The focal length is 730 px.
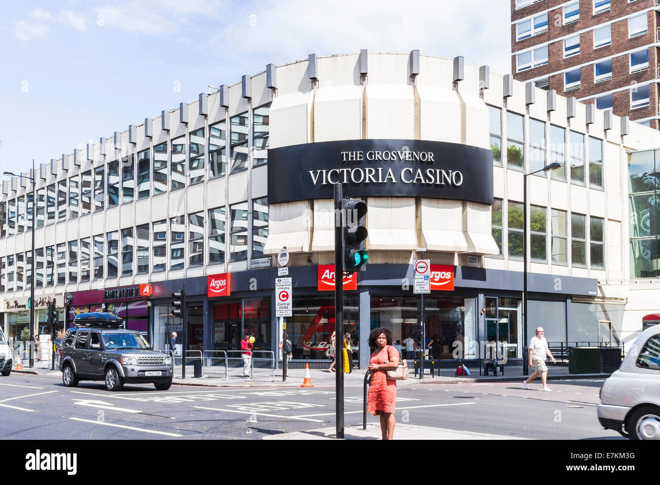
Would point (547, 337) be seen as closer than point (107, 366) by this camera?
No

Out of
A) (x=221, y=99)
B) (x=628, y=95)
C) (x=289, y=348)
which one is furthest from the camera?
(x=628, y=95)

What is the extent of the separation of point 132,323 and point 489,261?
852 inches

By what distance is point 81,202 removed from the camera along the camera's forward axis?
163ft

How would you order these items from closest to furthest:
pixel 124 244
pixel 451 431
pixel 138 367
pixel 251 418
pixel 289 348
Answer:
pixel 451 431 < pixel 251 418 < pixel 138 367 < pixel 289 348 < pixel 124 244

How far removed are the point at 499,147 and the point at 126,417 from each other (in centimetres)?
2590

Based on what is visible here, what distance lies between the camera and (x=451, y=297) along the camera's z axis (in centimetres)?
3319

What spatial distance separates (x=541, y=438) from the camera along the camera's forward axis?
11281 mm

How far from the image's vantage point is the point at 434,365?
104 feet

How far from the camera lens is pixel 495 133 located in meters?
35.4

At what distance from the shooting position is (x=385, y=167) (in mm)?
31000

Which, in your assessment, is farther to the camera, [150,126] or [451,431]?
[150,126]

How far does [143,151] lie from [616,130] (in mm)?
27984

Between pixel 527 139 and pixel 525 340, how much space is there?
11.2 metres

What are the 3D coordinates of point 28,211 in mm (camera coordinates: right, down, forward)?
(-23548, -2440, 57062)

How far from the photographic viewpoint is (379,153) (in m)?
31.0

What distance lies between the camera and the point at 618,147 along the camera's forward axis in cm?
4316

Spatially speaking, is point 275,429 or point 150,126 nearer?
point 275,429

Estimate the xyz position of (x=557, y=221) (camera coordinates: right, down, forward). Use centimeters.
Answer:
(1195, -108, 3841)

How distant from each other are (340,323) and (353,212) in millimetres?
1652

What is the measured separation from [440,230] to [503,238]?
16.4 feet

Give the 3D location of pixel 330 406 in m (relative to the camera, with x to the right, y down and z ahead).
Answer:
(0.01, 3.74, 16.61)

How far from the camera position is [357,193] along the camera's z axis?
3094 centimetres
